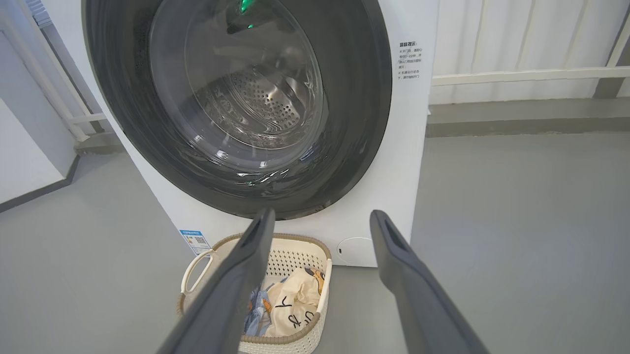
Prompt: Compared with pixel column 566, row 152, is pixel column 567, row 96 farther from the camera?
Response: Yes.

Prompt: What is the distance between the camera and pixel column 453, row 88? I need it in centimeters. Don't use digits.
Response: One hundred fourteen centimetres.

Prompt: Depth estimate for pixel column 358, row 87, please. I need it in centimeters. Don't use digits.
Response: Thirty centimetres.

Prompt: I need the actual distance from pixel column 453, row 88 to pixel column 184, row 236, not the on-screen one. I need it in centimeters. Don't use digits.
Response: One hundred twenty-six centimetres.

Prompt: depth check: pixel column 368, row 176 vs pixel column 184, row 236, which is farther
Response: Pixel column 184, row 236.

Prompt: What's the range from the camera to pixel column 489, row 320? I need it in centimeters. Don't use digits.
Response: Forty-four centimetres.

